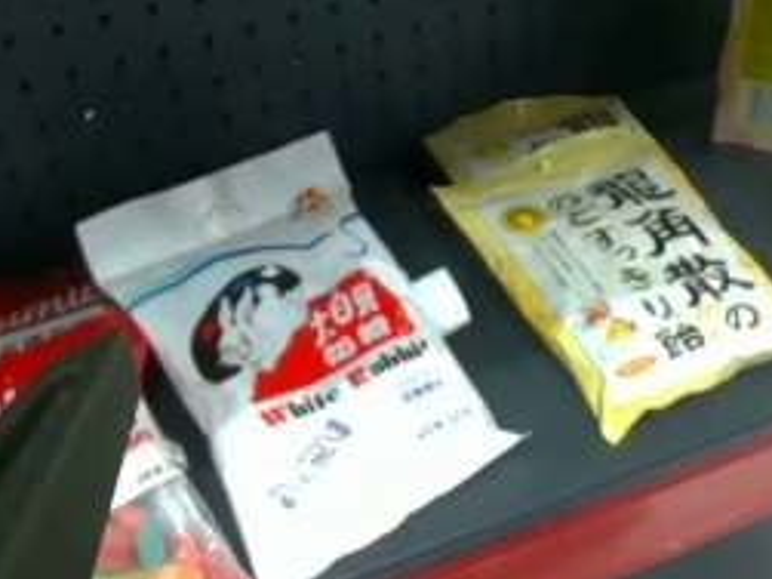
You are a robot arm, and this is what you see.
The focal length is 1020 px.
### Width of the white candy bag @ (244, 260) please. Use cm.
approximately 12.1cm

